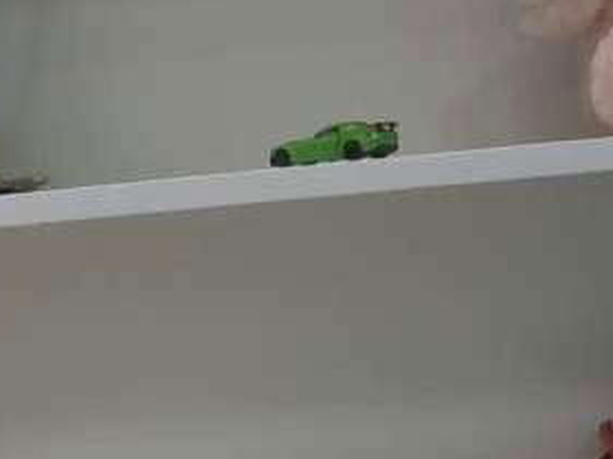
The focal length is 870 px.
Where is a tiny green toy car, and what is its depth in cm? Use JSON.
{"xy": [335, 143], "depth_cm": 52.1}
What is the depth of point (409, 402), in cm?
75.0
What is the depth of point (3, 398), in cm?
76.8
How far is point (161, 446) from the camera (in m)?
0.769
